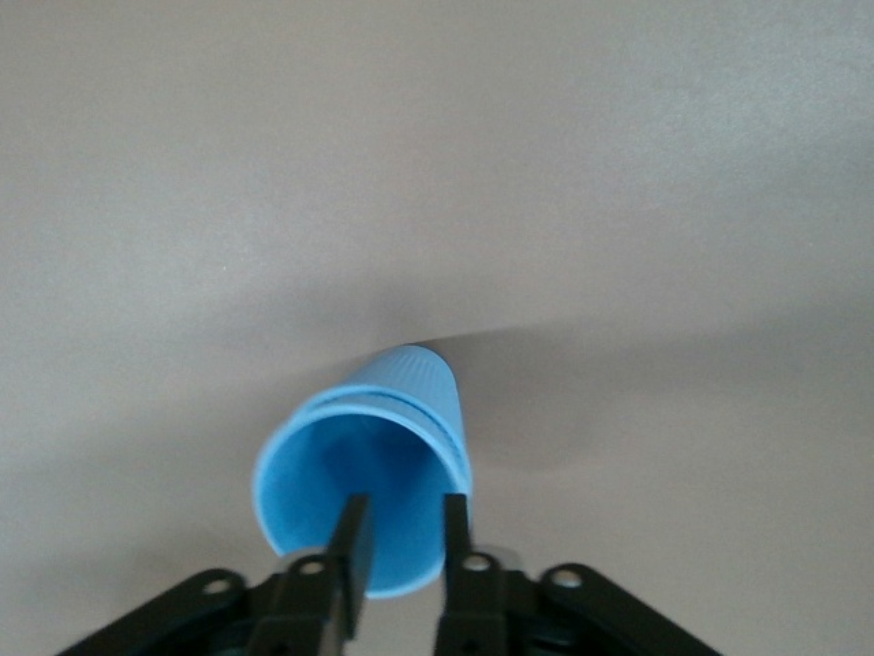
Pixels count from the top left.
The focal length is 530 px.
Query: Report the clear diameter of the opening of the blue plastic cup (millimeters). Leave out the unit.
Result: 61
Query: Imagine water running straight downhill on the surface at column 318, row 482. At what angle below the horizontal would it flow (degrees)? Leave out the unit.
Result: 84
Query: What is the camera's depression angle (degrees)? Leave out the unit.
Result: 74
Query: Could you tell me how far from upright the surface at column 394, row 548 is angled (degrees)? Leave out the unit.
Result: 6
